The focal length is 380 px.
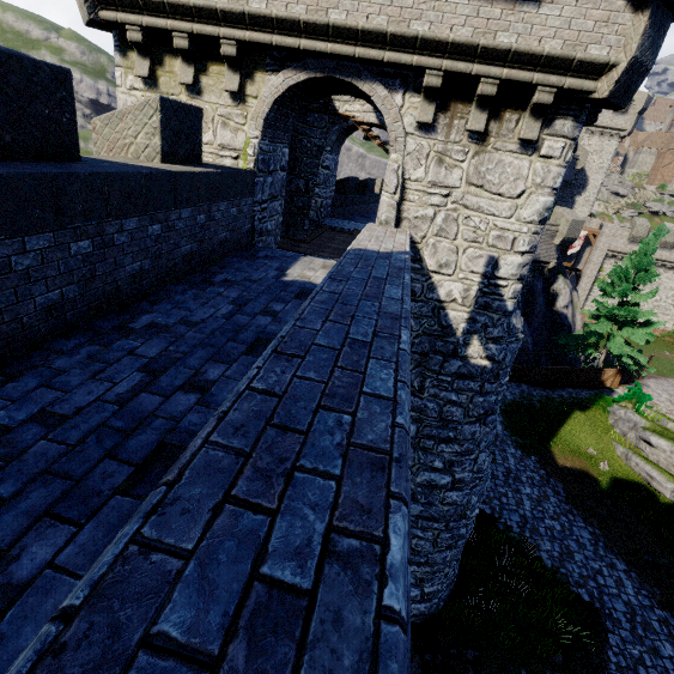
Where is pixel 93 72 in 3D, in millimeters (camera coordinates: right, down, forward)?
(-46875, -50990, 72522)

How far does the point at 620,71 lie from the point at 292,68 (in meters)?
5.81

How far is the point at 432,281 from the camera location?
28.9 feet

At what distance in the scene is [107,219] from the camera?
445 cm

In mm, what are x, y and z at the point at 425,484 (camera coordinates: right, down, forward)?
(2332, 3884, 10212)

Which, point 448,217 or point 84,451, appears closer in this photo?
point 84,451

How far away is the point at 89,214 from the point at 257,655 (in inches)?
180

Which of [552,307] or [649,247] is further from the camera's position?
[552,307]

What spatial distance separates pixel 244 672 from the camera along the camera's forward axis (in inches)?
38.9

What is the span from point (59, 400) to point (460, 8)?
819 cm

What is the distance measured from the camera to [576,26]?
246 inches

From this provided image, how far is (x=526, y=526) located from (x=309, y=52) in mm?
17525

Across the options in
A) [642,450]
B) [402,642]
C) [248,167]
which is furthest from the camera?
[642,450]

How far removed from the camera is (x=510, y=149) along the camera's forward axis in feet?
24.6

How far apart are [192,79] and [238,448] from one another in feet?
29.1

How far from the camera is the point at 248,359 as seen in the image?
4.39 meters

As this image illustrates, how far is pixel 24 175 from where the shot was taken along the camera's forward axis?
11.0 feet

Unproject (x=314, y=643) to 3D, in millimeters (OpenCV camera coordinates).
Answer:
(-63, 842, 1071)

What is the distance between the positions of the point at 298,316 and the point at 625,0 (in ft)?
25.3

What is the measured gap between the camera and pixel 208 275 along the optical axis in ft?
22.2

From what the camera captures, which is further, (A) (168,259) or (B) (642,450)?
(B) (642,450)

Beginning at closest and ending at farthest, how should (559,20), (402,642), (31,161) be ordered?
(402,642) < (31,161) < (559,20)

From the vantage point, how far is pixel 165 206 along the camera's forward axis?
5488mm
